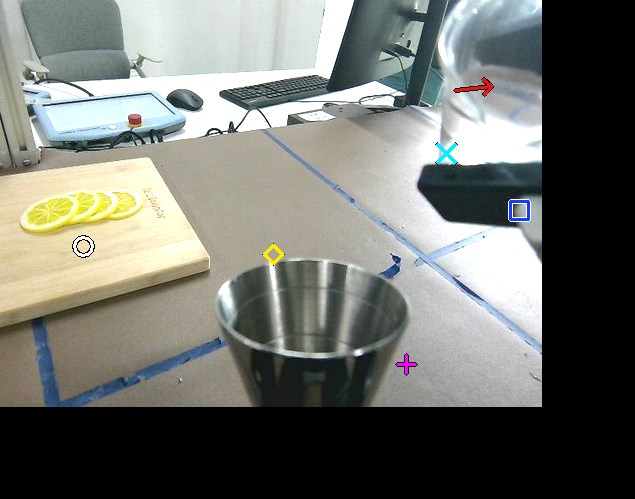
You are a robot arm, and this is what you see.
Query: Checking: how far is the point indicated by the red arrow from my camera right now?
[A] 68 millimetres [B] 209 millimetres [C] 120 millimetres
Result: [C] 120 millimetres
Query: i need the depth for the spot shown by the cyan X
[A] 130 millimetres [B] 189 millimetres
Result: [A] 130 millimetres
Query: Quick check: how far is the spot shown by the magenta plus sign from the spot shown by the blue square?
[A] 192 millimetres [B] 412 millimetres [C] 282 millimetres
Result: [C] 282 millimetres
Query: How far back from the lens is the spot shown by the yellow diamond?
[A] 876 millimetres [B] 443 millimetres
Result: [B] 443 millimetres
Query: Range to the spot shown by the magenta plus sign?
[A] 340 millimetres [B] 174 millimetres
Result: [A] 340 millimetres
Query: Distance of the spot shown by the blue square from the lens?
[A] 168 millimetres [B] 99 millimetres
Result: [B] 99 millimetres
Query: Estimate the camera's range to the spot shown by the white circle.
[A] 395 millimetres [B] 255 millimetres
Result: [A] 395 millimetres
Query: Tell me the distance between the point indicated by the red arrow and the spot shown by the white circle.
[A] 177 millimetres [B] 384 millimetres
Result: [B] 384 millimetres
